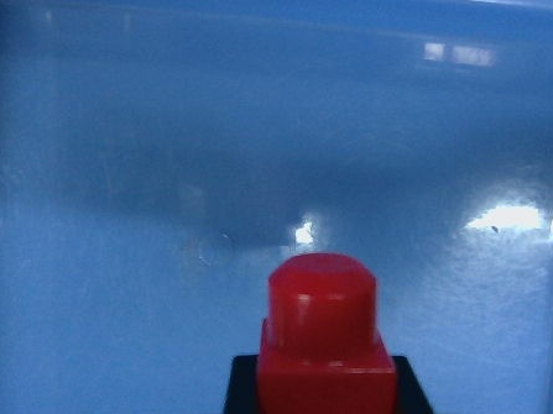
> Can you tell me which is farther away, the point at (x=358, y=278) or the point at (x=234, y=350)?
point at (x=234, y=350)
> How far off is the point at (x=146, y=391) from whoever took this picture (centimetres)? Digits only.
28
> distance from camera to the point at (x=3, y=101) (centimetres)? Digits only.
26
